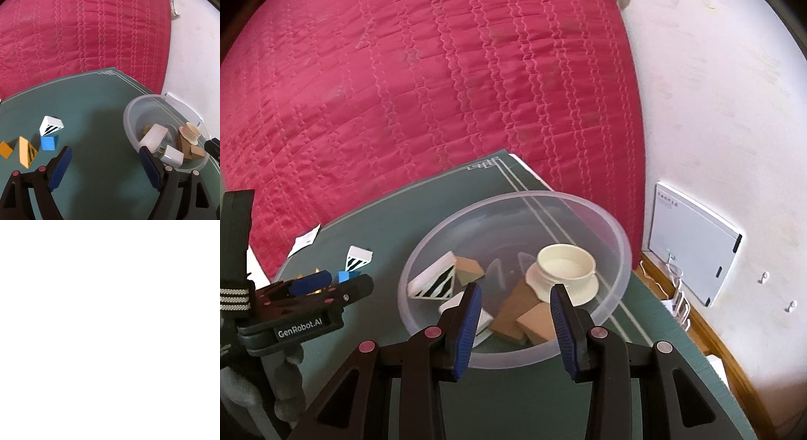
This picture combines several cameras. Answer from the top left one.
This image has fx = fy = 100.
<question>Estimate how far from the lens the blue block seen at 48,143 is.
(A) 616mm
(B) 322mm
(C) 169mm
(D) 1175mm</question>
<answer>(C)</answer>
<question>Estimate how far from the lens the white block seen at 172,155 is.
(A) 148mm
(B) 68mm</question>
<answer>(A)</answer>
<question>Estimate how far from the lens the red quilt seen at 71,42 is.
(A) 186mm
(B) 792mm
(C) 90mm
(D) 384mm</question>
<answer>(D)</answer>
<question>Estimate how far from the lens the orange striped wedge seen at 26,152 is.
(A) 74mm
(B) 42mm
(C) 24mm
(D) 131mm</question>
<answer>(D)</answer>
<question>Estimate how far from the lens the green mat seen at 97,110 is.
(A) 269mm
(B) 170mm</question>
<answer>(A)</answer>
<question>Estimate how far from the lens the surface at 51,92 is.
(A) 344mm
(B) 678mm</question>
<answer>(A)</answer>
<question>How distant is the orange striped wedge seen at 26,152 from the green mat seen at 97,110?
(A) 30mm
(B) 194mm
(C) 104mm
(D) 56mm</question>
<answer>(B)</answer>
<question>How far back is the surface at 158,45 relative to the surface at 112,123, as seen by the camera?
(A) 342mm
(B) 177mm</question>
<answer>(A)</answer>
